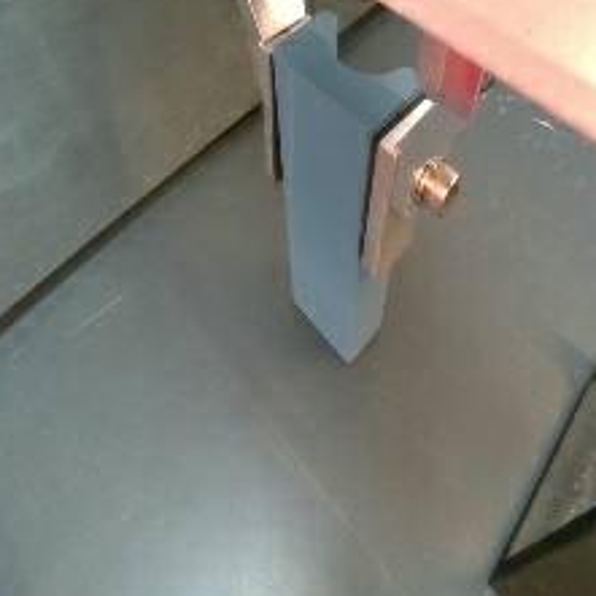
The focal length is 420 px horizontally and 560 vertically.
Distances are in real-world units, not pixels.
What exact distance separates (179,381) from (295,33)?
0.121 m

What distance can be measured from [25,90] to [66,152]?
2.6cm

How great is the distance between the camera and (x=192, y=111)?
0.778 ft

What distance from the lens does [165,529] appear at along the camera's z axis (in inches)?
6.49

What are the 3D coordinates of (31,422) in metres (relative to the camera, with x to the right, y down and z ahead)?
(-0.117, 0.041, 0.187)

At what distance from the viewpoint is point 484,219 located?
0.218 meters

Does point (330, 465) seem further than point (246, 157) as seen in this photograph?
No

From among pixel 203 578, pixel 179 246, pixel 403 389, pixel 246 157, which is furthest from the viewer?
pixel 246 157

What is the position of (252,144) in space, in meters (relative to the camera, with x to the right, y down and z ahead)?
(-0.027, -0.069, 0.252)

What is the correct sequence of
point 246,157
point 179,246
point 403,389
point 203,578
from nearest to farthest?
point 203,578
point 403,389
point 179,246
point 246,157

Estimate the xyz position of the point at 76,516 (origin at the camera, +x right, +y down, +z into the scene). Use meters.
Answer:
(-0.088, 0.065, 0.169)

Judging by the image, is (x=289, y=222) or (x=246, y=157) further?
(x=246, y=157)

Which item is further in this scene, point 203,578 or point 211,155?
point 211,155

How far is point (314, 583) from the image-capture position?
154 millimetres

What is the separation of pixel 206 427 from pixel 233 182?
108 mm

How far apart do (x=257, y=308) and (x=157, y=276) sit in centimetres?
5.4

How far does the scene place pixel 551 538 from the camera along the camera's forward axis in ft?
0.362

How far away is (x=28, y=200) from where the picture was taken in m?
0.203

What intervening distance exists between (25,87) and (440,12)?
0.671 ft

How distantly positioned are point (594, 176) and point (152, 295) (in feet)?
0.791

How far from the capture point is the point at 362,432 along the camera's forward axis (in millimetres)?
176

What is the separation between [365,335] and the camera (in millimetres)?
180

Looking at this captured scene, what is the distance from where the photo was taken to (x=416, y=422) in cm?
17.6
